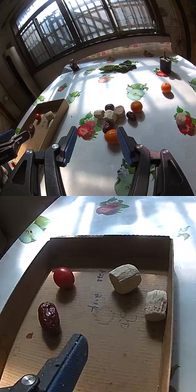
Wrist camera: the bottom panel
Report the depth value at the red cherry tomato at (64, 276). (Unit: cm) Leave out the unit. 28.6
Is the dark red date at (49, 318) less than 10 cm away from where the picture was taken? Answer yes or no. No.
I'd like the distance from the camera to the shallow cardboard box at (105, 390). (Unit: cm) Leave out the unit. 19.8
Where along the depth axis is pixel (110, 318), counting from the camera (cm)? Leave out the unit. 25.2
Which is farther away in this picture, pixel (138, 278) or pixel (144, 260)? pixel (144, 260)
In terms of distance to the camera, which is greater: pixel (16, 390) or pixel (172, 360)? pixel (172, 360)
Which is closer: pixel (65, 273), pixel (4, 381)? pixel (4, 381)
